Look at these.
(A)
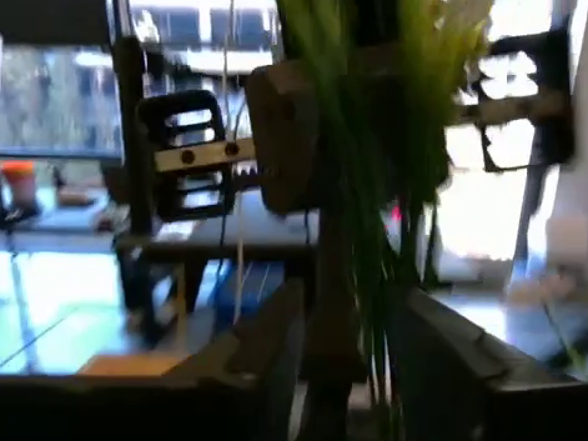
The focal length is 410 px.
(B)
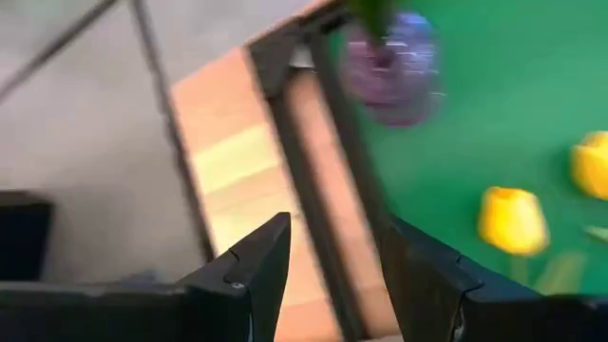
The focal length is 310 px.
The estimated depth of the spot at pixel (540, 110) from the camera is 234 millimetres.
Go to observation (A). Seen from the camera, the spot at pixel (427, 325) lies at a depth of 76 millimetres.
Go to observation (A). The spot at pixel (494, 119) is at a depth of 174 millimetres.
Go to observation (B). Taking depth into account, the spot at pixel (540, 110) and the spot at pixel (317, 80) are 185 millimetres apart.
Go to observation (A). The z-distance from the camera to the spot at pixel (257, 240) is 896 millimetres.
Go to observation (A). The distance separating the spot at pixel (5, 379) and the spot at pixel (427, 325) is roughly 65 millimetres.
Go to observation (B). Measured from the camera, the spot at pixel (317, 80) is 294 millimetres away.
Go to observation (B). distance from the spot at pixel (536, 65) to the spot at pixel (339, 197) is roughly 187 millimetres
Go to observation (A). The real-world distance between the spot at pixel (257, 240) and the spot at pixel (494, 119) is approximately 746 millimetres.
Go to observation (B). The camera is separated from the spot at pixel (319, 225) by 291 millimetres.
